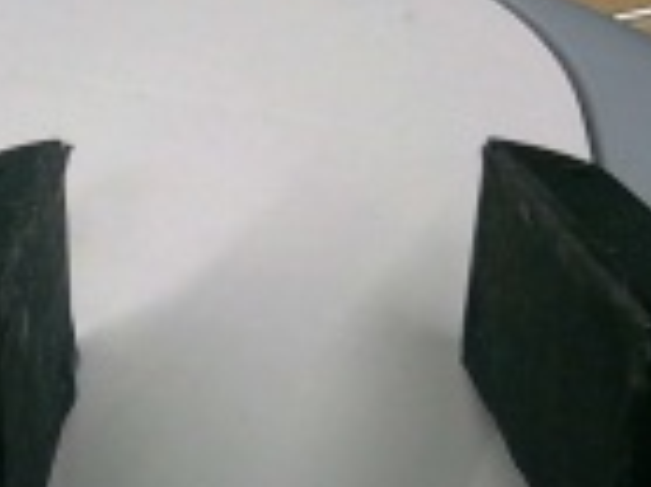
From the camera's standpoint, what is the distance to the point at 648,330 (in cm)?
7.0

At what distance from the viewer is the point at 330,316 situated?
0.106 meters

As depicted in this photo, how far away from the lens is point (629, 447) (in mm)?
72

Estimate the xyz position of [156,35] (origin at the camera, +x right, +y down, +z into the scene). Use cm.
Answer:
(-2.7, -3.3, 16.0)

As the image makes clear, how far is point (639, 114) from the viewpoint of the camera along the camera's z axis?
141 millimetres

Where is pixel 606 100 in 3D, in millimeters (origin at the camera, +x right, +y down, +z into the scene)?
(37, -19, 143)

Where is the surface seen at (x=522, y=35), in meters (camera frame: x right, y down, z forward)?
(0.029, -0.031, 0.158)

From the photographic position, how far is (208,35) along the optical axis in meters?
0.160

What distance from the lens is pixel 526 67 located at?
15.4cm

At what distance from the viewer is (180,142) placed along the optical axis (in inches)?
5.33

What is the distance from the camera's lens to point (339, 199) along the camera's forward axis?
123mm

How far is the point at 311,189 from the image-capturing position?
0.411 ft
